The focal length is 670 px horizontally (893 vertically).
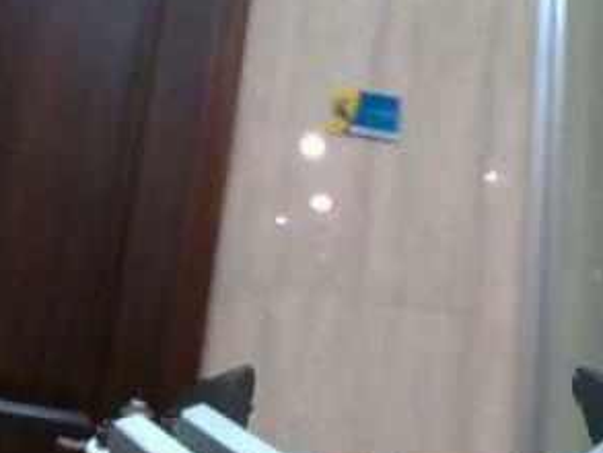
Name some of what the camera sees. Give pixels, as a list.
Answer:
- shower (601, 114)

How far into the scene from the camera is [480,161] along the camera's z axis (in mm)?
1133

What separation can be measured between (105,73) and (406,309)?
646mm

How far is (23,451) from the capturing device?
1164mm

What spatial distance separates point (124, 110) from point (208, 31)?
189mm

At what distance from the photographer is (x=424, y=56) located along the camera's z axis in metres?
1.165

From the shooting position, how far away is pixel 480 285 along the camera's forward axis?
1.099 metres

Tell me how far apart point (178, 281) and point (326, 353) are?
25.0 cm

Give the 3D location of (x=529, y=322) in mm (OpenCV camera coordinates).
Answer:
(374, 117, 1067)

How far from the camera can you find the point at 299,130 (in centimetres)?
114.6

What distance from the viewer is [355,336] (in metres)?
1.086

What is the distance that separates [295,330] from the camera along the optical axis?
3.574ft

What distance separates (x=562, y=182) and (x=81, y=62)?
88.6 centimetres

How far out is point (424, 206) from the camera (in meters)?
1.121

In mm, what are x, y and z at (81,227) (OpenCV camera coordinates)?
(-382, -2, 1232)
